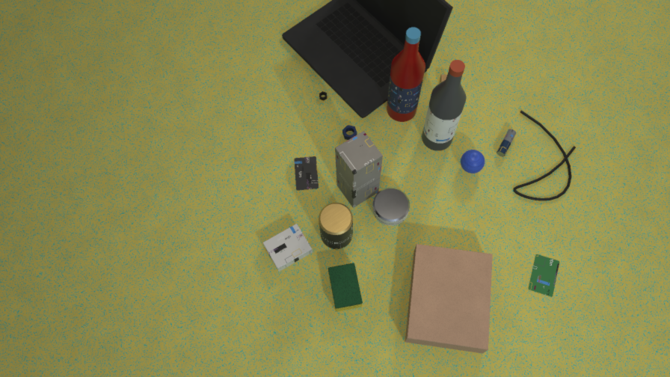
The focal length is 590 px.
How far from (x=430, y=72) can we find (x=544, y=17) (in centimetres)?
36.3

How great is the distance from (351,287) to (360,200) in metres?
0.21

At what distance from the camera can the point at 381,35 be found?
5.144 ft

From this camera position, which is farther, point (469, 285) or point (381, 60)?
point (381, 60)

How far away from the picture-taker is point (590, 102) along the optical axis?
4.881ft

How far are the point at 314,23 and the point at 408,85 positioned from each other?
40.3 cm

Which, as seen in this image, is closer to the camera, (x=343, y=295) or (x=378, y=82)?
(x=343, y=295)

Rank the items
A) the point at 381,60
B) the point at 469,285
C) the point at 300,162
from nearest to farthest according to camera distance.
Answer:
the point at 469,285 < the point at 300,162 < the point at 381,60

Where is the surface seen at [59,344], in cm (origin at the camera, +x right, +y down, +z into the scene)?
(-59.8, 33.8, 128.1)

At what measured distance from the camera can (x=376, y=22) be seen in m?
1.59

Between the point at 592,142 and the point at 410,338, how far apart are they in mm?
674

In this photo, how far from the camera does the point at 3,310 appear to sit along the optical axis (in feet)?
4.31

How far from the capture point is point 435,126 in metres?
1.34

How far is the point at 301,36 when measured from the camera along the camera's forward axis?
1.57 metres

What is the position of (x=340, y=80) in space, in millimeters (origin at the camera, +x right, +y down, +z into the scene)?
(14, -278, 1517)

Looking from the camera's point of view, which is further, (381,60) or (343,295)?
(381,60)

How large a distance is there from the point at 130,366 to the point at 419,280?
64.2 centimetres

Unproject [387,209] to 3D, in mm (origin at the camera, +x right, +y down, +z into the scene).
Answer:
(121, 47, 1350)

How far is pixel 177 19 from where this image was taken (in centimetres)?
162.0

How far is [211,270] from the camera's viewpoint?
133.8 cm

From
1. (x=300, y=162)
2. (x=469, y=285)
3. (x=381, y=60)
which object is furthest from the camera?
(x=381, y=60)

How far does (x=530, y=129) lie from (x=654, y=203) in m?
0.33

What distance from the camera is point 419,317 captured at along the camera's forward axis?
1230 mm
